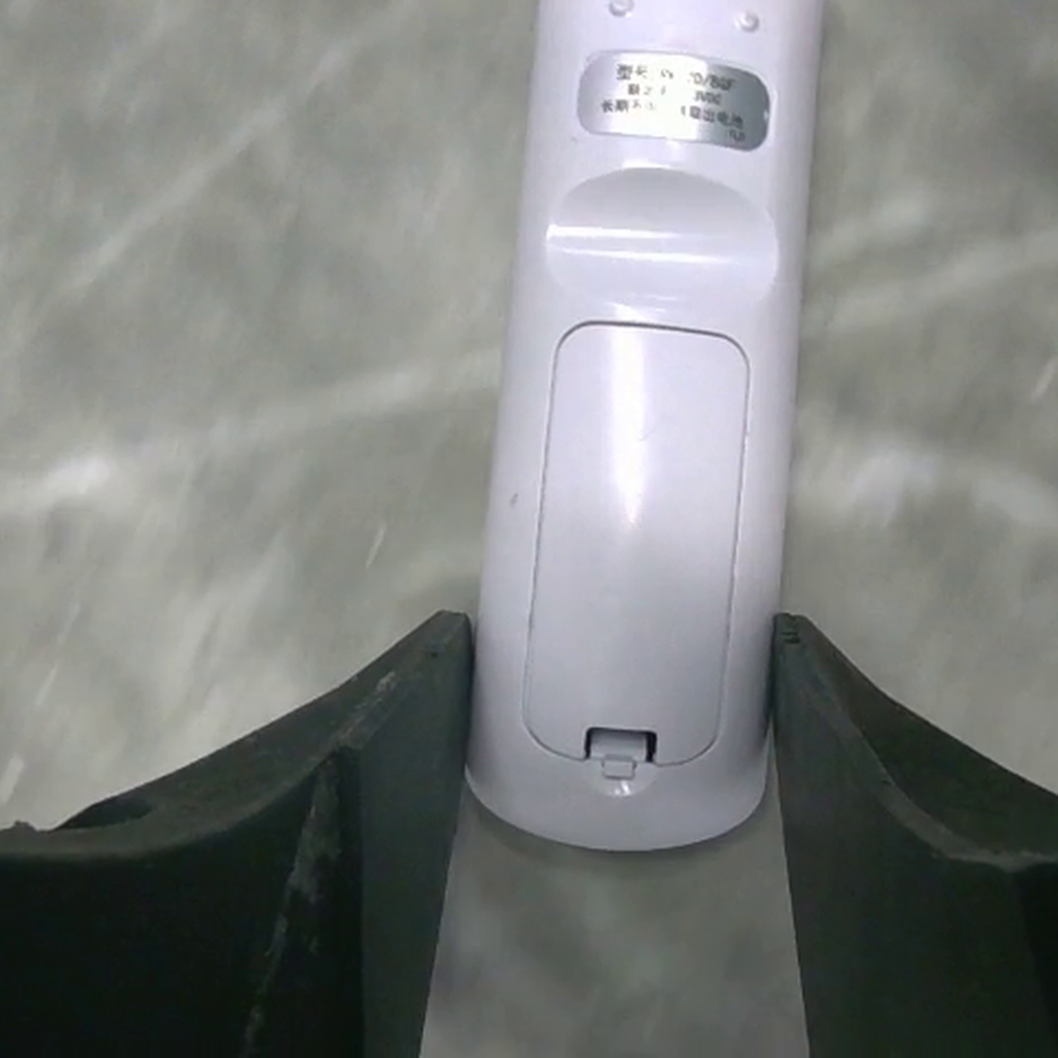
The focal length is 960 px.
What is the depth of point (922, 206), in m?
0.161
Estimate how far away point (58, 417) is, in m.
0.154
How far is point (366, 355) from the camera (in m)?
0.156
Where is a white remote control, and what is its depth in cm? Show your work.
Position in the image: (662, 232)
Edge pixels: (499, 408), (791, 431)
Span in the image = √((791 - 499)² + (431 - 408)²) = 293 px
Physical span ≈ 4.3 cm
Depth = focal length × physical span / span in the image = 960 × 4.3 / 293 = 14.1 cm
